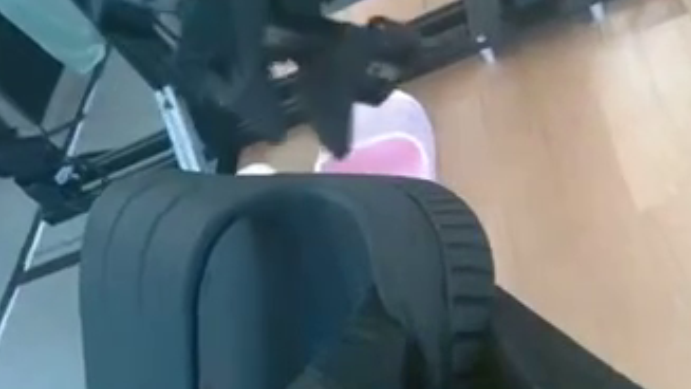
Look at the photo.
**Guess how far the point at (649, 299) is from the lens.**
About 17.1in

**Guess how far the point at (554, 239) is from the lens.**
About 19.8in

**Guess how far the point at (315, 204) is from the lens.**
About 4.6in

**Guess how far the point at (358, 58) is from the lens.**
About 14.9in

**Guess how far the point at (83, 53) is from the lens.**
About 116.0in

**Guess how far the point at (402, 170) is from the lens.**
About 23.3in

